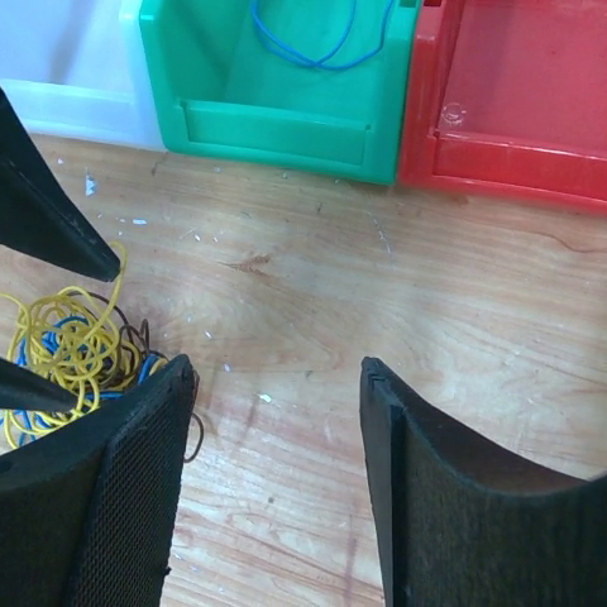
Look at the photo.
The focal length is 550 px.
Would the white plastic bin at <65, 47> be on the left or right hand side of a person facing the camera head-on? right
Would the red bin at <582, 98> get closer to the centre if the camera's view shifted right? yes
